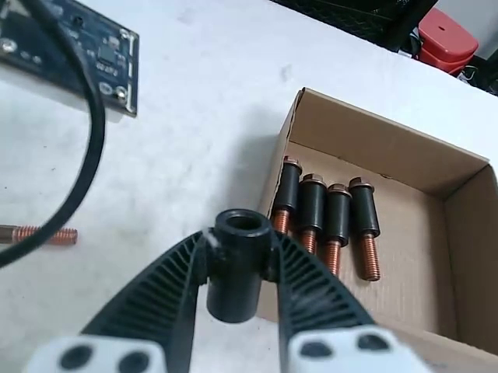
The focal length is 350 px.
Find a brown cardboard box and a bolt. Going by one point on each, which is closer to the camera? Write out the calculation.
Brown cardboard box: pixel (436, 194), depth ≈ 28.6 cm
Bolt: pixel (366, 221), depth ≈ 23.6 cm
Depths: 23.6 < 28.6
Closer to the camera: bolt
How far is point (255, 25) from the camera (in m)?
0.365
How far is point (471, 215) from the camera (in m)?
0.254
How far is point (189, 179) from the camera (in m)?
0.239
